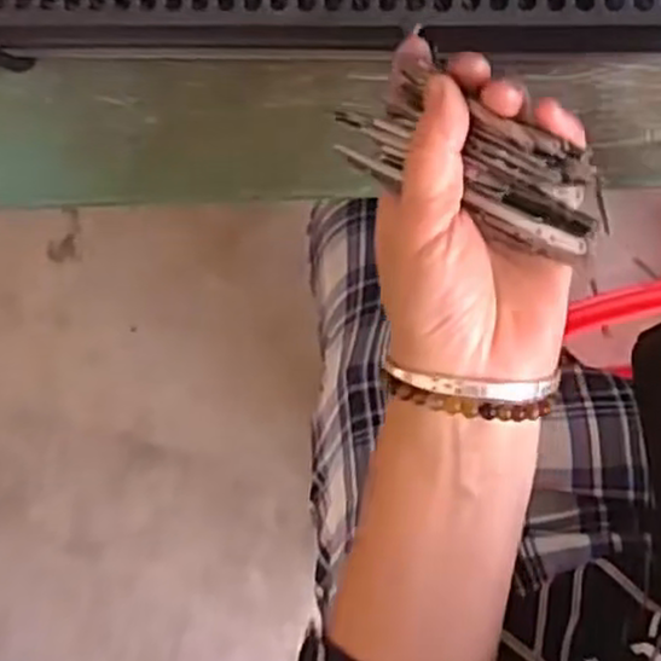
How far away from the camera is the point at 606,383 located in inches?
18.17

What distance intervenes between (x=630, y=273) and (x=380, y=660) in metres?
0.75

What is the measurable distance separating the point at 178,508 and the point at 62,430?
0.560 ft

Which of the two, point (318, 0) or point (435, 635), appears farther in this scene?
point (318, 0)

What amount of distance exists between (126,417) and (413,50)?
91.0cm

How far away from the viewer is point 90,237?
114.7 centimetres

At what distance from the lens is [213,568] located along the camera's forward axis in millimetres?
1142

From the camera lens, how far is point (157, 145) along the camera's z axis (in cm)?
45.0

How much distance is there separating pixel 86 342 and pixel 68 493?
189mm

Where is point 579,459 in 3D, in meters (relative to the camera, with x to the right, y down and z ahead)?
(0.127, 0.064, 0.441)

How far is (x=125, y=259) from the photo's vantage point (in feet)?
3.68

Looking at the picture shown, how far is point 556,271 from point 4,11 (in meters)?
0.28

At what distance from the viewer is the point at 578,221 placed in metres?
0.29

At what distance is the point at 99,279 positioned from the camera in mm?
1148

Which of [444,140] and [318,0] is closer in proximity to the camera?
[444,140]

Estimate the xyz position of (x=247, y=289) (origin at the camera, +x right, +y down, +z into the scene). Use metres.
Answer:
(-0.095, -0.057, 1.101)

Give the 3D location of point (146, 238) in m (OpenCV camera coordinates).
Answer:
(-0.215, -0.119, 1.103)

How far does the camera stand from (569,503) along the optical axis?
0.44m

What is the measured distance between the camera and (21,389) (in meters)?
1.21

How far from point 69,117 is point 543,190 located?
26.9 cm
